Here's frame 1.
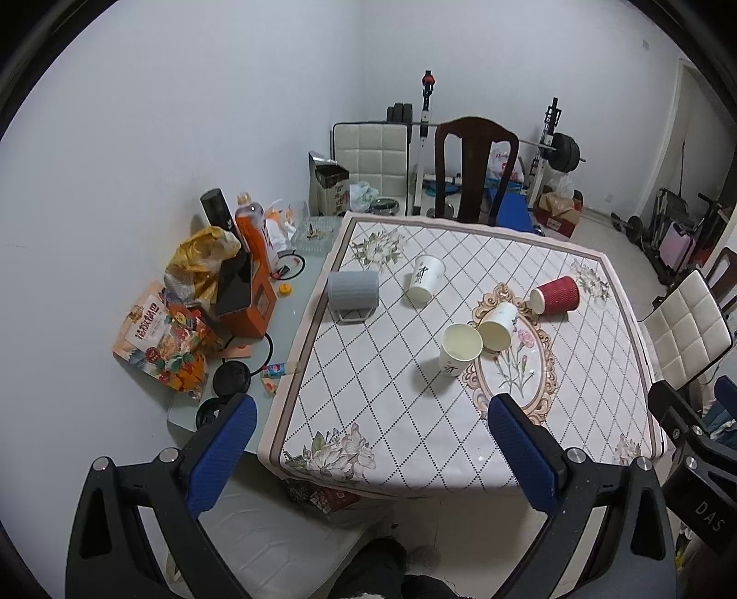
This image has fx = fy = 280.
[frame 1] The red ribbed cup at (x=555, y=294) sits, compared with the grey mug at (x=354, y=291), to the right in the photo.
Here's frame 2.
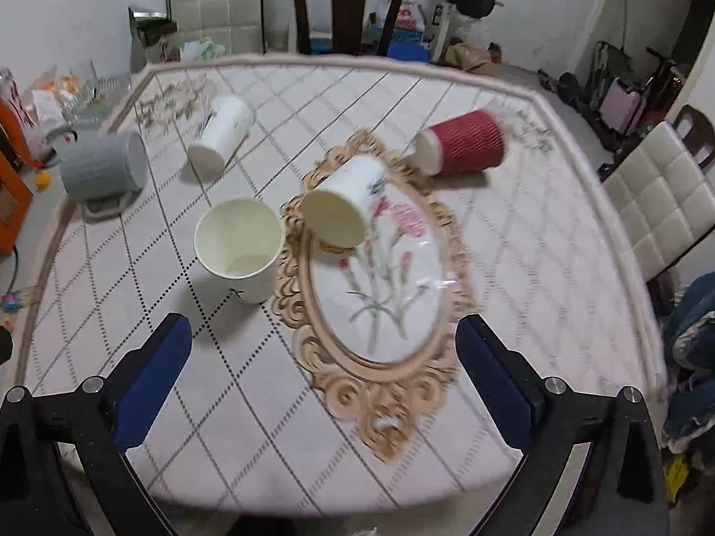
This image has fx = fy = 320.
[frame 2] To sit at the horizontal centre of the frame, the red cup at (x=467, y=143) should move left.
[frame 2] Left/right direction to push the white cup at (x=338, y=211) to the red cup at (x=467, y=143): right.
